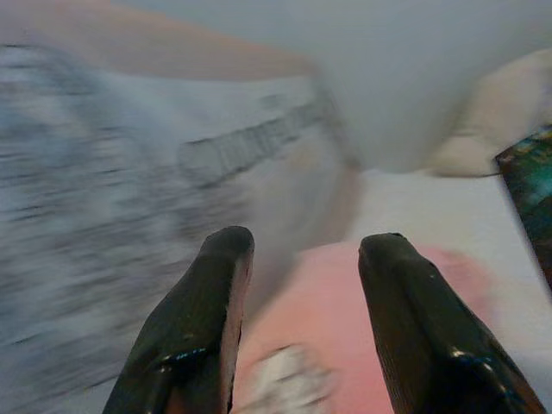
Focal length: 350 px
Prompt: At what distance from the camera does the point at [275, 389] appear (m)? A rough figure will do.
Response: 0.27 metres

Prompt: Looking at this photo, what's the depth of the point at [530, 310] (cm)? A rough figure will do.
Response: 42 centimetres

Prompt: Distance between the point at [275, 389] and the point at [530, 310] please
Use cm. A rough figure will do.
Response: 35 centimetres

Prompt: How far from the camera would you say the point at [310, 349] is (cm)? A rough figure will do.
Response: 29 centimetres

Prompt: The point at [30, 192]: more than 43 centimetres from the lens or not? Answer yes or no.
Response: no

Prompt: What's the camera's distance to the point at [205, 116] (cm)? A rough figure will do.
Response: 46 centimetres

